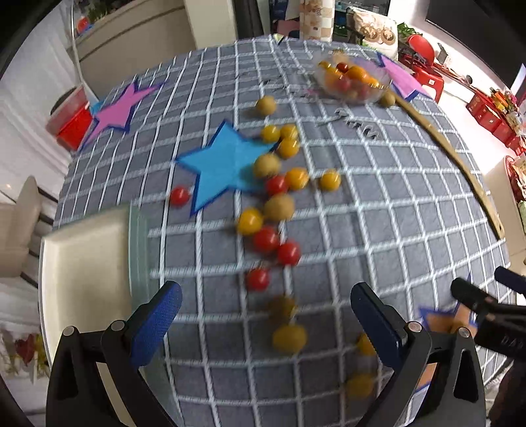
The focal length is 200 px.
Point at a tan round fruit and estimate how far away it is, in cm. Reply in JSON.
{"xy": [280, 208], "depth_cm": 17.9}
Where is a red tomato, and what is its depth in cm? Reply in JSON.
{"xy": [289, 252], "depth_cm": 17.0}
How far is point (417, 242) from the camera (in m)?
0.171
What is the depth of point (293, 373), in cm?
13.8
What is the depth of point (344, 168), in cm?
20.5
